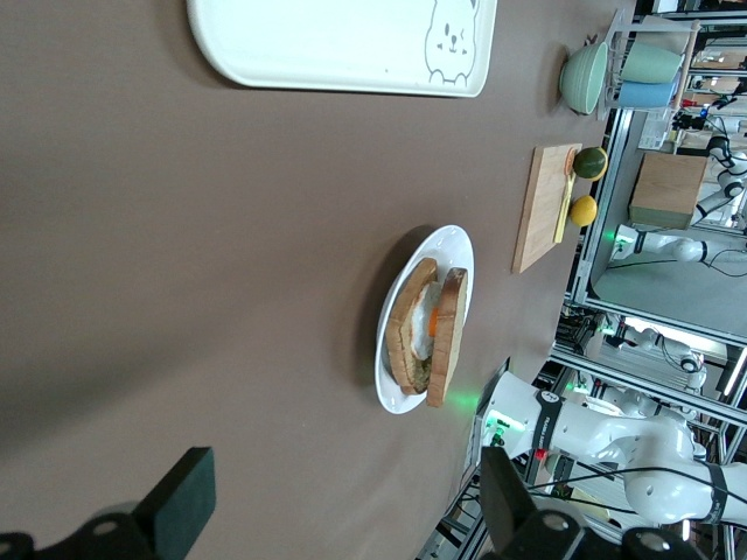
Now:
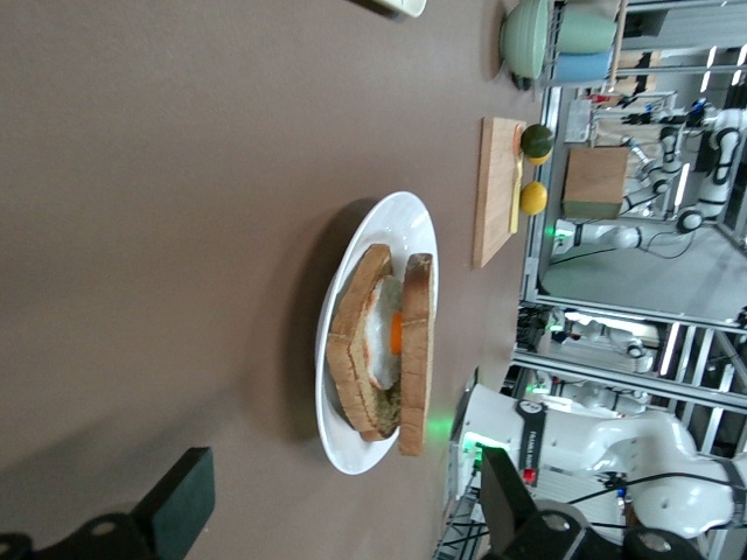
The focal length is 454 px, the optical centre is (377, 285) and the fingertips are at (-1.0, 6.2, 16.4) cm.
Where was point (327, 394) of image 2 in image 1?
[382, 359]
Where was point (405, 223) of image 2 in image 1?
[451, 244]
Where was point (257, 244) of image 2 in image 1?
[351, 260]
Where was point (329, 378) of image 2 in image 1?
[385, 347]
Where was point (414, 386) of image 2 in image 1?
[441, 360]
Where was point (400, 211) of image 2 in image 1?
[449, 237]
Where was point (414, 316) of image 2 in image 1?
[446, 313]
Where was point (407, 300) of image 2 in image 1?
[442, 301]
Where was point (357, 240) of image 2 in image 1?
[415, 257]
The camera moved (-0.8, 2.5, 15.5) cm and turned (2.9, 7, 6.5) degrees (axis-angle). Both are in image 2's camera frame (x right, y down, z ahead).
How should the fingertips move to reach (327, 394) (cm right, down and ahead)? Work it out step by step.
In image 1: (382, 359)
Lens distortion: small
With the camera's turn undone = (382, 359) rotated by (-2.9, -7, -6.5) degrees = (336, 385)
Parallax in x = 336 - 327 = 9 px, too small to triangulate
Depth by eye ≈ 32.3 cm
Right of the camera = (x - centre x) * depth / focal length = (327 - 377) * 32.3 / 454 = -3.6 cm
Down from the camera = (y - centre y) * depth / focal length = (394 - 285) * 32.3 / 454 = 7.8 cm
Offset = (right, down, depth) - fingertips = (-3.6, 7.8, 32.3) - (-1.0, 6.2, 16.4) = (-2.6, 1.6, 15.9) cm
Would closing now pinch that exact spot? no
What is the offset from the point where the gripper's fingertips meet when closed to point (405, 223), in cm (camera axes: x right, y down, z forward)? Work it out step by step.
In image 1: (451, 244)
Lens distortion: small
With the camera's turn undone = (451, 244) rotated by (-2.9, -7, -6.5) degrees = (391, 263)
Parallax in y = 263 - 223 = 40 px
Pixels from centre = 263 - 285 = -22 px
Depth = (focal length * move down - pixels from centre * move ahead) / parallax = (454 * 2.5 - (-22) * 15.5) / 40 = (1135 - (-341)) / 40 = 1476 / 40 = 36.9 cm
Right of the camera = (x - centre x) * depth / focal length = (405 - 377) * 36.9 / 454 = 2.3 cm
Down from the camera = (y - centre y) * depth / focal length = (223 - 285) * 36.9 / 454 = -5.0 cm
Offset = (right, down, depth) - fingertips = (2.3, -5.0, 36.9) - (-1.0, 6.2, 16.4) = (3.3, -11.2, 20.5) cm
Would closing now pinch that exact spot? no
